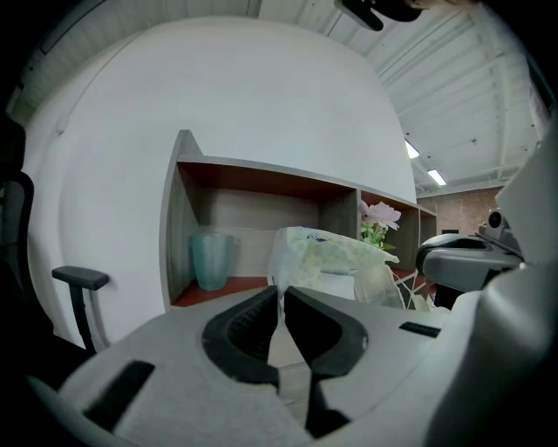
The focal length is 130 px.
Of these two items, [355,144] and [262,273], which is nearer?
[262,273]

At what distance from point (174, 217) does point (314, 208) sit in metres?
0.308

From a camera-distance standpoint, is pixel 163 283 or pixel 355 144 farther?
pixel 355 144

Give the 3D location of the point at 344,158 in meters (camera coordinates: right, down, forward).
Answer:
(0.211, -0.209, 0.375)

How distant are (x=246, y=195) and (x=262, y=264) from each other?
6.57 inches

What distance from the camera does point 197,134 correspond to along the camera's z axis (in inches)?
10.47

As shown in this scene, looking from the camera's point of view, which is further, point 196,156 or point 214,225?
point 214,225

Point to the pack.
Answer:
(327,253)

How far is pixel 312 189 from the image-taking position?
255 mm

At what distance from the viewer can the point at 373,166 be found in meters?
0.413

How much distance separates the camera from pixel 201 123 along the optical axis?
26.8 cm

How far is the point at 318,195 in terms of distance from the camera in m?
0.290

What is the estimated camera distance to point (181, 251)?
0.600 feet

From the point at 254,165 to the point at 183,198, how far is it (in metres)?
0.127

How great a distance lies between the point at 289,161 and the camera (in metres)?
0.325

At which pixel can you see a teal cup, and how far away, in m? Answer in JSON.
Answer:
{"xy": [212, 260], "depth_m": 0.208}

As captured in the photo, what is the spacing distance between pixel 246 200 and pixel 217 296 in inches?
8.15

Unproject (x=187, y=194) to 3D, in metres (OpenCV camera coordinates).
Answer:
(-0.156, -0.049, 0.194)

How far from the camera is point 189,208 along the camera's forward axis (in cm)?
21.1
